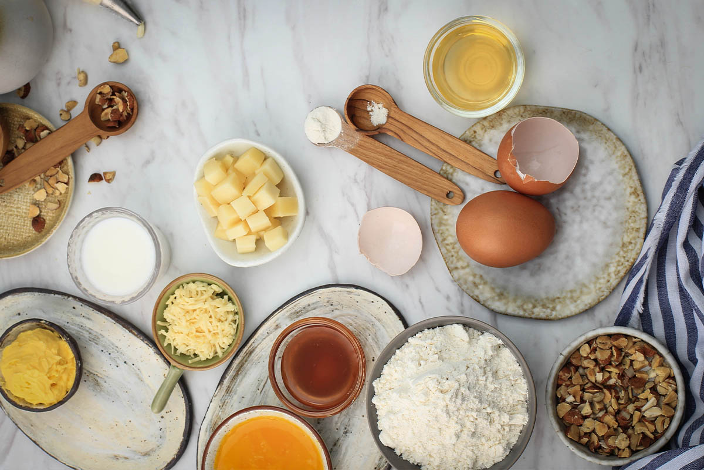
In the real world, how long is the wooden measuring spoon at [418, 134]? roughly 11.1 centimeters
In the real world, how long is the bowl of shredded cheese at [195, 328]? roughly 9.1 centimeters
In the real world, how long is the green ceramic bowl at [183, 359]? roughly 9.1 centimeters
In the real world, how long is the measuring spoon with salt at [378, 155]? roughly 11.0 centimeters
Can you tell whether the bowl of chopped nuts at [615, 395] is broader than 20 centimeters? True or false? false
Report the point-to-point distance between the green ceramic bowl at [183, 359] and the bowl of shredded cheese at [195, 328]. roughly 2.3 centimeters
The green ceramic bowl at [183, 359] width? roughly 5.4 centimeters
